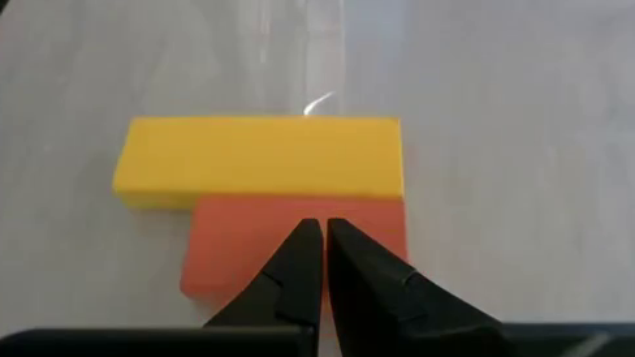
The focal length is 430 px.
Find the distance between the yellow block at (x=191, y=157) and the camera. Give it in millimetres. ~132 millimetres.
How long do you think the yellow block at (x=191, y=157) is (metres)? ~0.087 metres.
